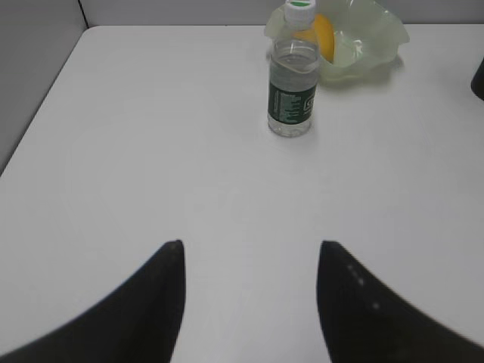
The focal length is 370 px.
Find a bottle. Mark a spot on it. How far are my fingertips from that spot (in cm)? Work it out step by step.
Where the fingertips would meet: pixel (249, 266), depth ≈ 12.0 cm
Bottle: pixel (295, 54), depth ≈ 41.5 cm
Ahead = object depth - fingertip depth = 41.5 - 12.0 = 29.5 cm
Right of the fingertips ≈ 5.7 cm
Down from the fingertips ≈ -15.8 cm
Total distance = √(ahead² + right² + down²) = √(29.5² + 5.7² + (-15.8)²) = 33.9 cm
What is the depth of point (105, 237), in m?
0.397
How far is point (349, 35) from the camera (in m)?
0.656
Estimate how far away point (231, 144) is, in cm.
48.8
